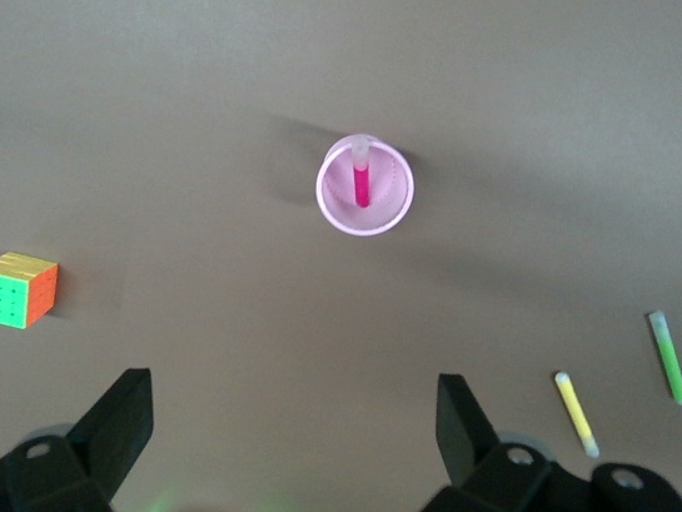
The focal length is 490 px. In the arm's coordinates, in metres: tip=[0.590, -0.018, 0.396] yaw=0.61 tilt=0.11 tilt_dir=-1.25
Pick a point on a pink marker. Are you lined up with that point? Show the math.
Pink marker: pixel (362, 143)
Where the gripper would land: (327, 204)
Error right in the image ≈ 0.036 m
Error up in the image ≈ 0.074 m
Image right, in the arm's axes = (cos(yaw), sin(yaw)) = (cos(0.61), sin(0.61)) = (0.820, 0.573)
Image up, in the arm's axes = (-sin(yaw), cos(yaw)) = (-0.573, 0.820)
Move = error right × image right + error up × image up = 0.036 × (0.820, 0.573) + 0.074 × (-0.573, 0.820) = (-0.013, 0.081) m
Target = tip + move = (0.590, -0.018) + (-0.013, 0.081) = (0.577, 0.063) m
Distance to move = √((-0.013)² + 0.081²) = 0.082 m
Lined up (within 0.02 m)? 0.082 ≥ 0.02, so no
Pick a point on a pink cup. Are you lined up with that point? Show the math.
Pink cup: pixel (337, 213)
Where the gripper would land: (327, 204)
Error right in the image ≈ 0.012 m
Error up in the image ≈ 0.001 m
Image right, in the arm's axes = (cos(yaw), sin(yaw)) = (cos(0.61), sin(0.61)) = (0.820, 0.573)
Image up, in the arm's axes = (-sin(yaw), cos(yaw)) = (-0.573, 0.820)
Move = error right × image right + error up × image up = 0.012 × (0.820, 0.573) + 0.001 × (-0.573, 0.820) = (0.009, 0.008) m
Target = tip + move = (0.590, -0.018) + (0.009, 0.008) = (0.599, -0.010) m
Distance to move = √(0.009² + 0.008²) = 0.012 m
Lined up (within 0.02 m)? 0.012 < 0.02, so yes
